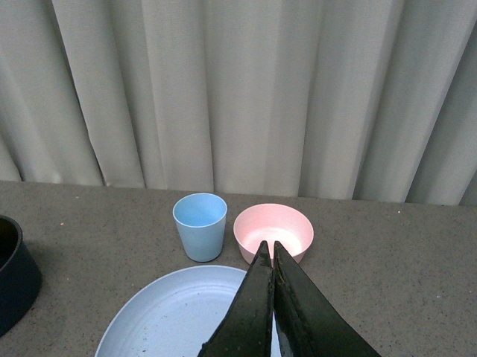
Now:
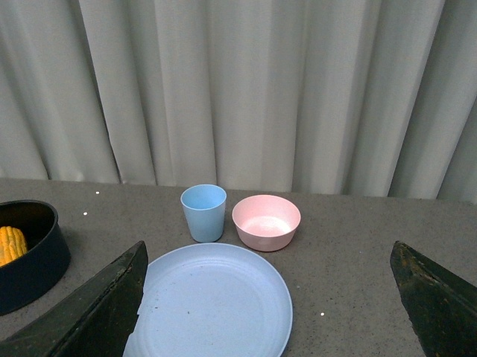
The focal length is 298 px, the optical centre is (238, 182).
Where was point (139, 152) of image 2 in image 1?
[125, 152]
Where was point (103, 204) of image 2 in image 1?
[83, 211]
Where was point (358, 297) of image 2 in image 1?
[385, 333]
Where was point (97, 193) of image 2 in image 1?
[76, 197]
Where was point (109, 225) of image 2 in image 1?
[89, 239]
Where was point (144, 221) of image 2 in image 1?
[131, 233]
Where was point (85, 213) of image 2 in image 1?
[62, 224]
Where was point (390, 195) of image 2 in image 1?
[408, 201]
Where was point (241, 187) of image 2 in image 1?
[241, 190]
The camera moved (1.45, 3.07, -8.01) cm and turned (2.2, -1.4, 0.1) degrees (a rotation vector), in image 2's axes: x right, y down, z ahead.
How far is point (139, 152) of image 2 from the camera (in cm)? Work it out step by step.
Same point in image 1: (125, 152)
Lens distortion: small
Without the rotation = (125, 152) rotated by (-2.2, 1.4, -0.1) degrees = (134, 164)
Shift in y = 164 − 152 = 12 px
Pixels from centre = 164 − 182 = -18 px
Depth = (focal length × move down − pixels from centre × move ahead) ÷ shift = (298 × 3.07 − (-18) × (-8.01)) ÷ 12 = (914.86 − 144.18) ÷ 12 = 770.68 ÷ 12 = 64.2 cm
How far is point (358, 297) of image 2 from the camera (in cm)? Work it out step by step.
Same point in image 1: (385, 333)
Lens distortion: small
Without the rotation = (385, 333) rotated by (-2.2, 1.4, -0.1) degrees = (398, 349)
Shift in y = 349 − 297 = 52 px
Pixels from centre = 349 − 182 = 167 px
Depth = (focal length × move down − pixels from centre × move ahead) ÷ shift = (298 × 3.07 − 167 × (-8.01)) ÷ 52 = (914.86 − (-1337.67)) ÷ 52 = 2252.53 ÷ 52 = 43.3 cm
